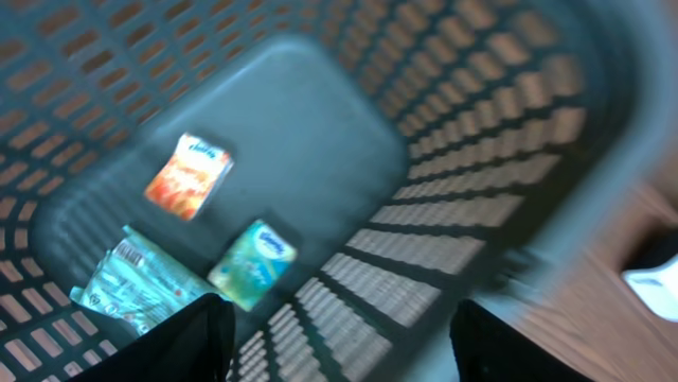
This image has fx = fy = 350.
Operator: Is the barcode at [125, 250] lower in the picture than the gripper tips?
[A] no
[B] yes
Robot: A
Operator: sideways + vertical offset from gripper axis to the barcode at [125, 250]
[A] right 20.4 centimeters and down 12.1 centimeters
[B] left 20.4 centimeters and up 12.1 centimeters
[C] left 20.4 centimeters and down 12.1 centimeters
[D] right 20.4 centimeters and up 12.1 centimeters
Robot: C
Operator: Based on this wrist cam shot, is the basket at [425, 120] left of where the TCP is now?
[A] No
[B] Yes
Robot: A
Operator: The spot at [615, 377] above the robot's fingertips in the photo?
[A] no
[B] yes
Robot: A
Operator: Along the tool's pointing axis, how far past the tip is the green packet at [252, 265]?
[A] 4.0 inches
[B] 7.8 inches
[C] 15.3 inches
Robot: B
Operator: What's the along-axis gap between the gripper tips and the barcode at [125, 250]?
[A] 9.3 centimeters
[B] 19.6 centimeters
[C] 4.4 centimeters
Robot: B
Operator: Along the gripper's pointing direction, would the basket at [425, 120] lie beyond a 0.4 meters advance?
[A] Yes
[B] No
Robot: B
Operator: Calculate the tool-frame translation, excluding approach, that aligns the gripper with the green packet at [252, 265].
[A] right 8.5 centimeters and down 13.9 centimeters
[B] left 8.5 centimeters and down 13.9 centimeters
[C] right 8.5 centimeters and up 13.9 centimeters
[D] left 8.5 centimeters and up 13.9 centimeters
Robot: B
